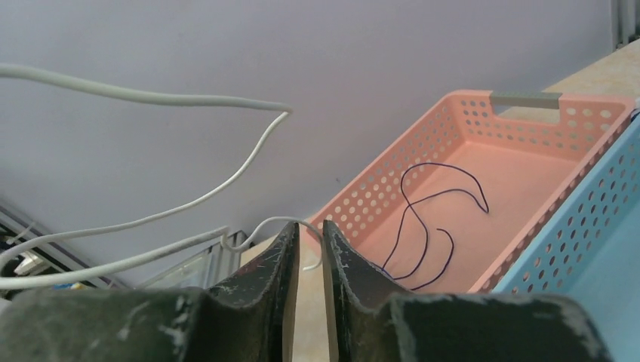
Input: With 12 o'clock as straight ahead, which is closer to the direction of the blue basket located at (579, 262) for a viewer at the camera looking where it looks: 9 o'clock or 3 o'clock?
Output: 3 o'clock
Input: Is it true that the part of the pink basket located at (530, 158) is anywhere but the left half of the image?
Output: yes
